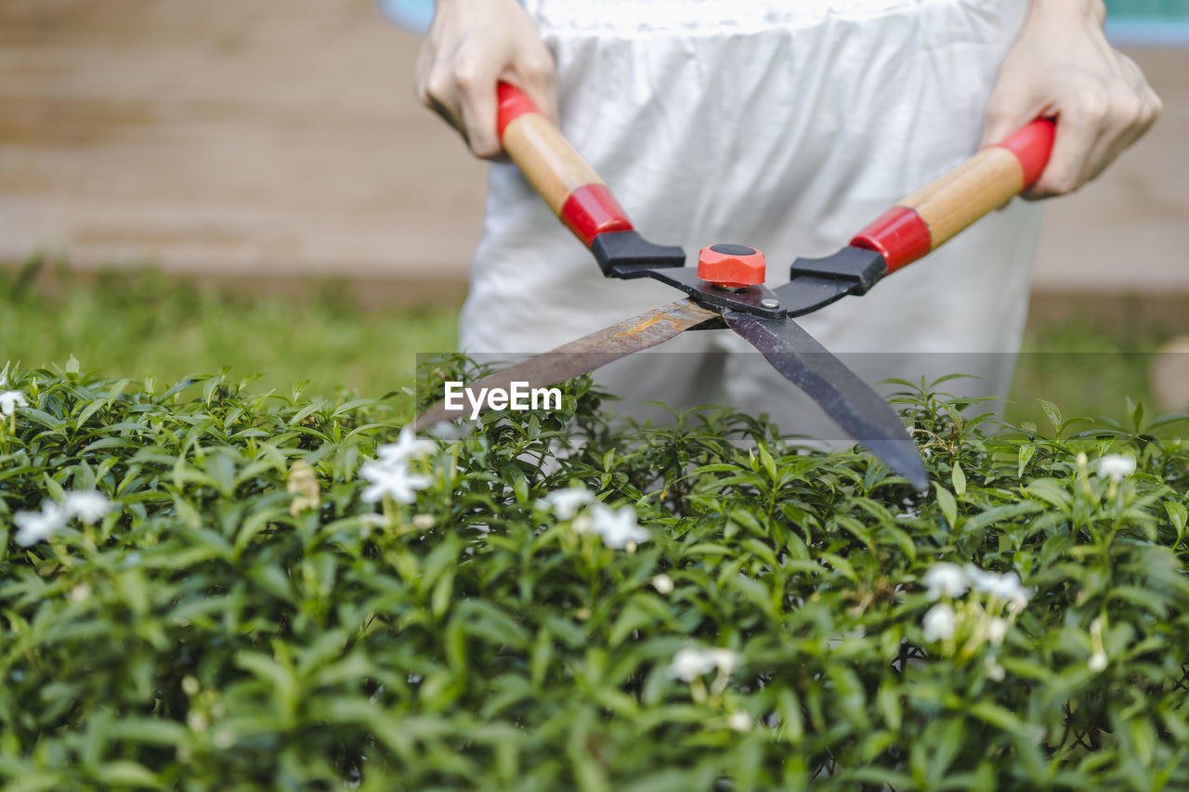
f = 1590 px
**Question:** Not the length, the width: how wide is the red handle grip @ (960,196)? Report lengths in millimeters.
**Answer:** 36 mm, roughly.

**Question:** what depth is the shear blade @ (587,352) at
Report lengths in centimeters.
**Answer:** It's about 93.7 cm away.

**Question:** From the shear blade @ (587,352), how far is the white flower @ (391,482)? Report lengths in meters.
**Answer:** My estimate is 0.170 m.

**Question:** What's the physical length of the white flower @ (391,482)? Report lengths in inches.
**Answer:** Approximately 1.5 in.

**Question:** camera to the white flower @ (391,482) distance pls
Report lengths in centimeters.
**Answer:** It's 81.8 cm away.

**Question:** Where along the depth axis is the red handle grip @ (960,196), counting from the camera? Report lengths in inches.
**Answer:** 40.7 in.

